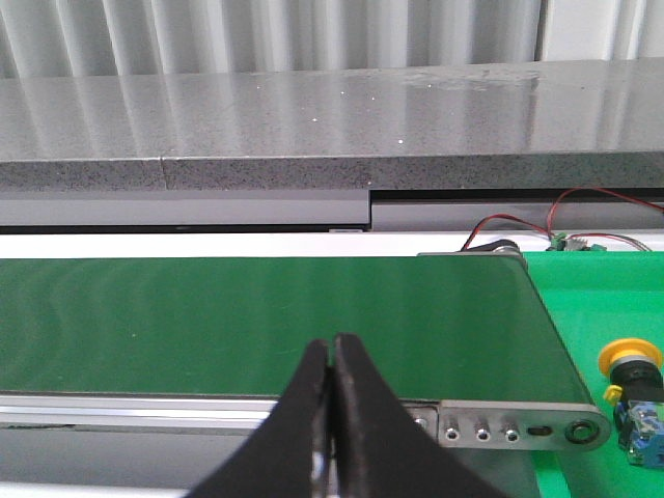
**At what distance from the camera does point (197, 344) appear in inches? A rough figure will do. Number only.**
12

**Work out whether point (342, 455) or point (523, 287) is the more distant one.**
point (523, 287)

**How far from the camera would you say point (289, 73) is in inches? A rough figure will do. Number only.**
41

